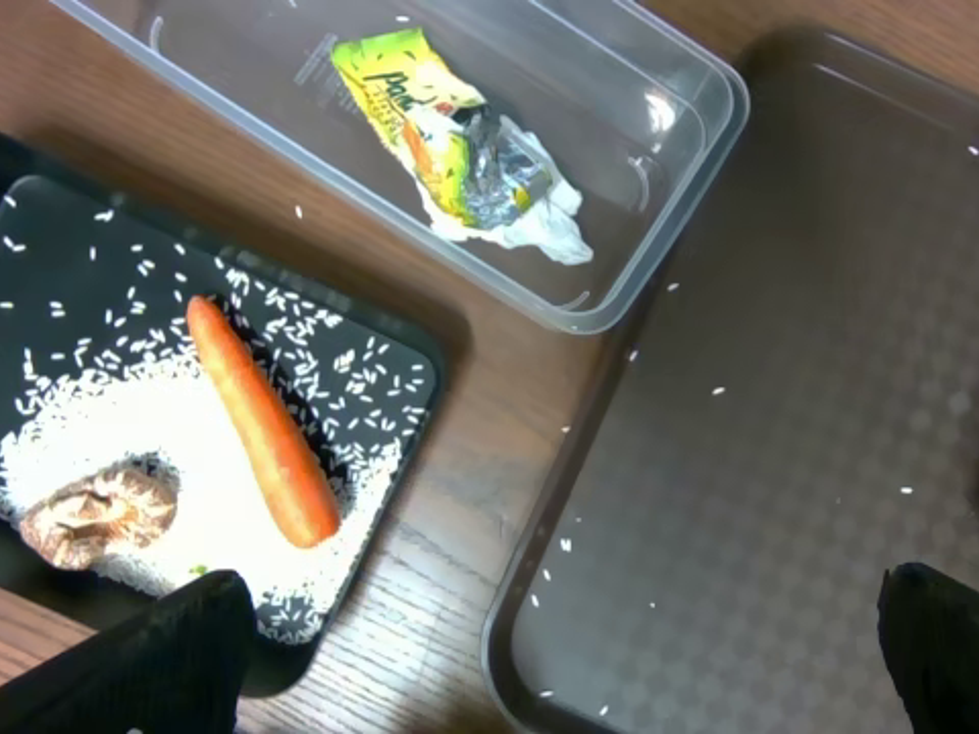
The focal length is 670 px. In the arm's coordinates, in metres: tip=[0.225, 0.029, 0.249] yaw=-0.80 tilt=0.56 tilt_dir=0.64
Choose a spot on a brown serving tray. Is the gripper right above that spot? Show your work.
Brown serving tray: at (926, 266)
Spot straight below the gripper: (527, 480)
Error right in the picture ≈ 0.224 m
Error up in the picture ≈ 0.120 m
Picture right, in the arm's axes = (cos(yaw), sin(yaw)) = (cos(-0.80), sin(-0.80)) = (0.697, -0.717)
Picture up, in the arm's axes = (-sin(yaw), cos(yaw)) = (0.717, 0.697)
Move = error right × picture right + error up × picture up = 0.224 × (0.697, -0.717) + 0.120 × (0.717, 0.697) = (0.242, -0.077) m
Target = tip + move = (0.225, 0.029) + (0.242, -0.077) = (0.467, -0.048) m
Length of the move = √(0.242² + (-0.077)²) = 0.254 m
Lined up (within 0.02 m)? 0.254 ≥ 0.02, so no
